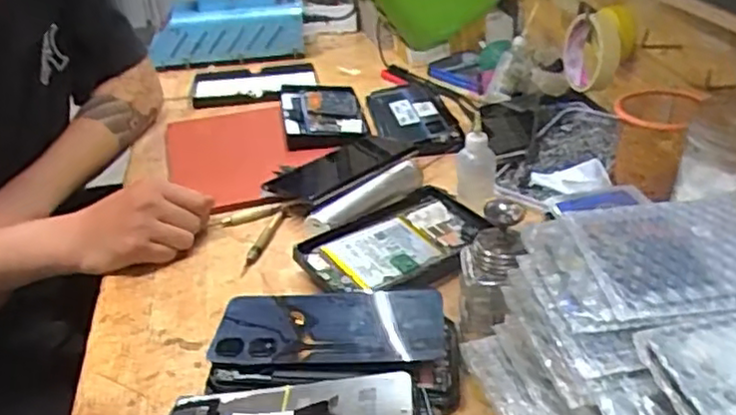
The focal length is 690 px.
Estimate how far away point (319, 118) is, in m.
0.884
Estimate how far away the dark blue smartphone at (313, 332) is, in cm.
50.3
